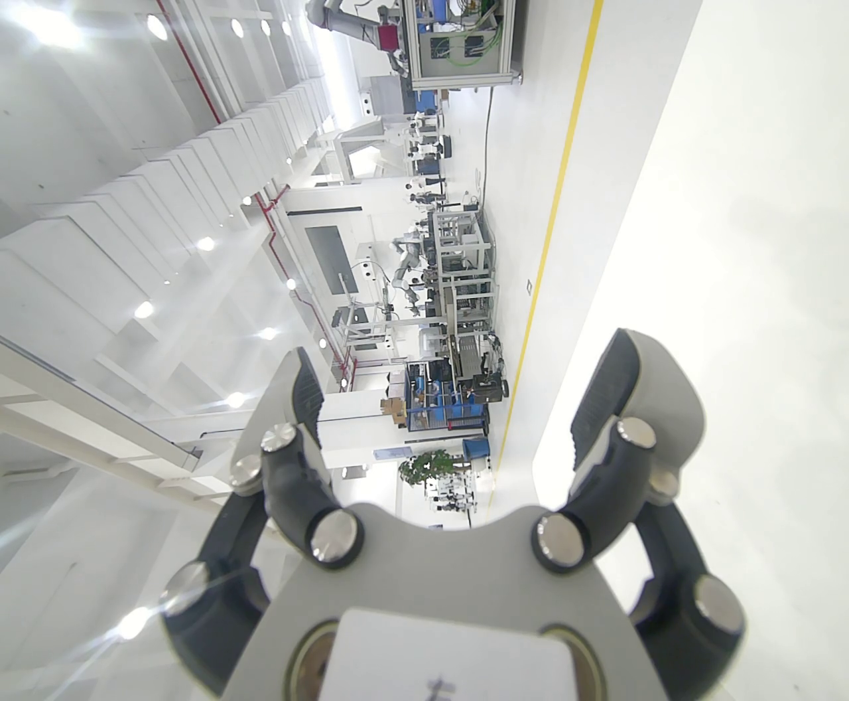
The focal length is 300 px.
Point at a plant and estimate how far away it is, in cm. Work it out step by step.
Location: (434, 463)
Edges: (400, 475), (452, 458)
Span in the image = √((452 − 400)² + (475 − 458)²) = 55 px
True span ≈ 111.2 cm
Depth = focal length × true span ÷ span in the image = 300 × 111.2 ÷ 55 = 606.5 cm
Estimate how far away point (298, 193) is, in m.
6.38
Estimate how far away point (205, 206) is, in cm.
409.9
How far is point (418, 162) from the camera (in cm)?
626.5
